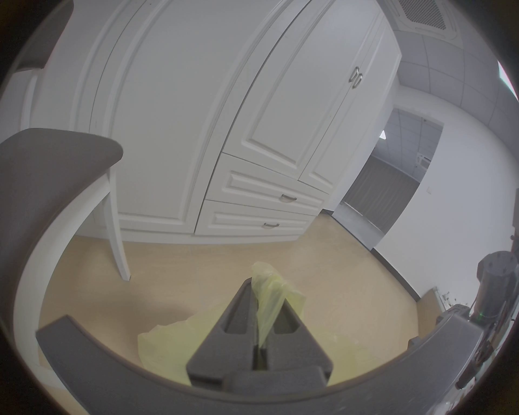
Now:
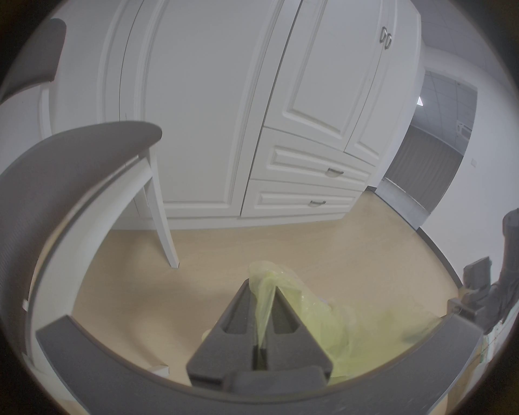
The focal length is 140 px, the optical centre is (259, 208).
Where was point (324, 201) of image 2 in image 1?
[278, 224]
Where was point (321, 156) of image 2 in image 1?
[275, 183]
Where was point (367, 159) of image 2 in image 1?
[320, 187]
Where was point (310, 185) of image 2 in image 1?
[264, 208]
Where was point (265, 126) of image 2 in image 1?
[223, 152]
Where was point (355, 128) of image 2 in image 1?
[310, 159]
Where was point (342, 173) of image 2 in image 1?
[295, 199]
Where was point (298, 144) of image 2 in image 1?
[253, 171]
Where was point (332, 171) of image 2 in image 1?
[285, 197]
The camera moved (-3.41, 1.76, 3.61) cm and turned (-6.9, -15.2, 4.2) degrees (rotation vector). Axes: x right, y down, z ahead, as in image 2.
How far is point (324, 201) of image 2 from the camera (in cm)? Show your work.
Same point in image 1: (278, 224)
Lens distortion: small
With the camera's turn undone = (278, 224) rotated by (6.9, 15.2, -4.2) degrees = (319, 205)
Disparity in x = 319 - 324 = -5 px, too small to triangulate
Estimated depth: about 71.5 cm
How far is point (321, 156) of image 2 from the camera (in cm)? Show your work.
Same point in image 1: (275, 183)
Lens distortion: too large to triangulate
Estimated depth: about 51.7 cm
